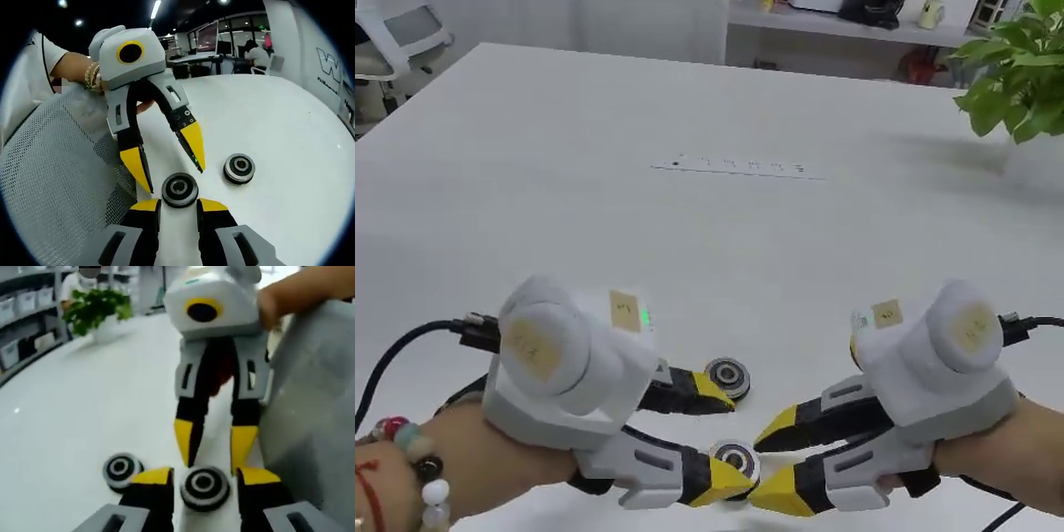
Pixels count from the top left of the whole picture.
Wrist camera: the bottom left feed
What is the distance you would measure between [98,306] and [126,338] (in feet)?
0.70

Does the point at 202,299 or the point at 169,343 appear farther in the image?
the point at 169,343

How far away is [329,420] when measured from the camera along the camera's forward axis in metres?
0.11

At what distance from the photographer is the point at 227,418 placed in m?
0.22

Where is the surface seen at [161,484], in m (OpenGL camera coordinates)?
(-0.011, -0.051, -0.090)

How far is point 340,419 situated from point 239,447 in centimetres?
10.8

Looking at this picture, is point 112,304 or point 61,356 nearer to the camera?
point 112,304

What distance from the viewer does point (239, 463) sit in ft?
0.41

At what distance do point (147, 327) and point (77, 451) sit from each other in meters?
0.91

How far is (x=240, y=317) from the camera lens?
10.9 centimetres

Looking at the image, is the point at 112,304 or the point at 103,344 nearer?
the point at 112,304

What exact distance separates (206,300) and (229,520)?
17.6 cm

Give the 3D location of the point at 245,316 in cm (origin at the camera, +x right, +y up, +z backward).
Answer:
(5.1, 6.3, -10.8)

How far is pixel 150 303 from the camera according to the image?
4267 mm

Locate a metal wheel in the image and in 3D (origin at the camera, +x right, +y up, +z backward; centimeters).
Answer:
(206,490), at (2.1, -7.6, -12.3)

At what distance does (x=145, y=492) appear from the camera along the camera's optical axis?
8.1 centimetres

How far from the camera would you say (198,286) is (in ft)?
0.30

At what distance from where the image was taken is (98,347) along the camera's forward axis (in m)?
0.67
